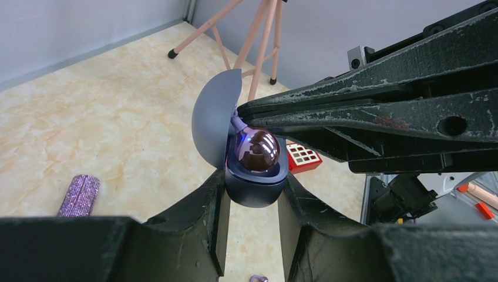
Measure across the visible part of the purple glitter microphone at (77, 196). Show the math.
Physical size ≈ 3.7 cm
Edge pixels: (67, 192), (93, 204)
Size in the image = sqrt((93 - 67)^2 + (204 - 192)^2) = 29 px
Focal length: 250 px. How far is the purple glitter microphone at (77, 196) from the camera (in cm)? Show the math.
Distance = focal length * physical size / size in the image = 250 * 3.7 / 29 = 31.9 cm
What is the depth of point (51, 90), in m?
0.47
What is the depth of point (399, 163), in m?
0.13
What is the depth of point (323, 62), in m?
0.77
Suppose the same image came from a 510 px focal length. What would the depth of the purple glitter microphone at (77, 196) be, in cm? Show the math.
Distance = focal length * physical size / size in the image = 510 * 3.7 / 29 = 65.1 cm
